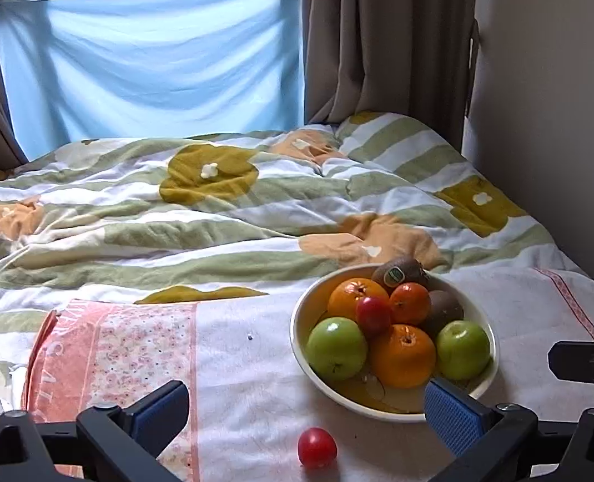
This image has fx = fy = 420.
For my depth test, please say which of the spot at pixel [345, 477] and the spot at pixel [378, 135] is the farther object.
I think the spot at pixel [378, 135].
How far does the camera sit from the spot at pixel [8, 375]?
Its depth is about 55.8 centimetres.
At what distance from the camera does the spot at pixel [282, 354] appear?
It's 38.5 centimetres away.
